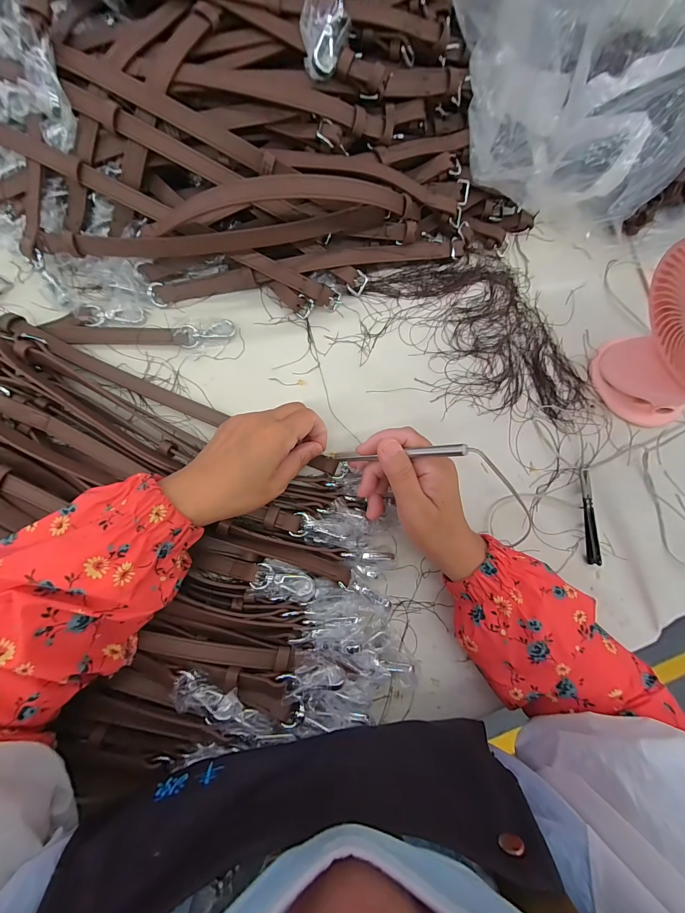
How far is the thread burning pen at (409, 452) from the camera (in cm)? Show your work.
Opposite edges: (330, 457), (468, 450)
Actual size across the line of sight ≈ 11.6 cm
Size in pixels = √((468 − 330)² + (457 − 450)²) = 138 px
Focal length ≈ 320 px
Depth = focal length × actual size / size in pixels = 320 × 11.6 / 138 = 26.9 cm
